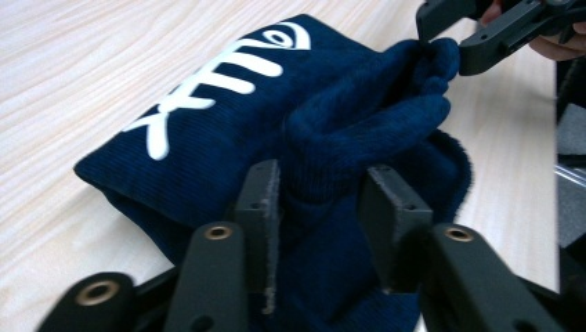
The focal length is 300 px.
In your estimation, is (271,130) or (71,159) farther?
(71,159)

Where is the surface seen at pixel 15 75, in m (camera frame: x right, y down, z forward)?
(-0.199, -0.065, 0.214)

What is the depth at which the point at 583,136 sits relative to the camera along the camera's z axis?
1393mm

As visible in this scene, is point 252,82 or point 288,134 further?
point 252,82

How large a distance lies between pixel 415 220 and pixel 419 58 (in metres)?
0.125

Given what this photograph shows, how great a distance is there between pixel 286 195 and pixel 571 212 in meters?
1.491

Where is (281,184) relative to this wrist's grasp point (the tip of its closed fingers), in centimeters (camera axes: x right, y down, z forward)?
(-1.4, 0.0, 0.8)

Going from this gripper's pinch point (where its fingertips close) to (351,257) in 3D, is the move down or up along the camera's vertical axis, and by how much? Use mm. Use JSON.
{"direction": "down", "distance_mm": 43}

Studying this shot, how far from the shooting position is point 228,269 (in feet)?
0.189

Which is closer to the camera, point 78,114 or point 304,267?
point 304,267

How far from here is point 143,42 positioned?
0.837ft

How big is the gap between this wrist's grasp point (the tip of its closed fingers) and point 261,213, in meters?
0.043

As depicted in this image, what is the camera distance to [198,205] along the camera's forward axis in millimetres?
123

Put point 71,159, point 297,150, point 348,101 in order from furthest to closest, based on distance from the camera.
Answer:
point 71,159 → point 348,101 → point 297,150

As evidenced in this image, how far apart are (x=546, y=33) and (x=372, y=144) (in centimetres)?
13.9

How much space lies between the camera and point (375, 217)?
0.286ft

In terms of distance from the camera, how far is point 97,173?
0.141 meters

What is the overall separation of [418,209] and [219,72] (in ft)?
0.434

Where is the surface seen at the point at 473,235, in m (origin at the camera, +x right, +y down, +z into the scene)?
(0.040, 0.016, 0.067)

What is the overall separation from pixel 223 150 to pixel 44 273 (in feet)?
0.356

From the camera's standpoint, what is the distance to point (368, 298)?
154mm

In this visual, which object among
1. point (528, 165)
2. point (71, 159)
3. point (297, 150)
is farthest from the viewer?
point (528, 165)

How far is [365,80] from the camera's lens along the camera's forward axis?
0.500 feet

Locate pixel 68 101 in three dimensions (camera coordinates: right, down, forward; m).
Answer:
(-0.157, -0.045, 0.208)

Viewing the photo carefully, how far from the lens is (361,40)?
30.9 cm

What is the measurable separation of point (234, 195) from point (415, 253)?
7.4 centimetres

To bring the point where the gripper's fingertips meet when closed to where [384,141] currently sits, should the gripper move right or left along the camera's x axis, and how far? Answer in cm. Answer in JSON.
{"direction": "right", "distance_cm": 2.2}
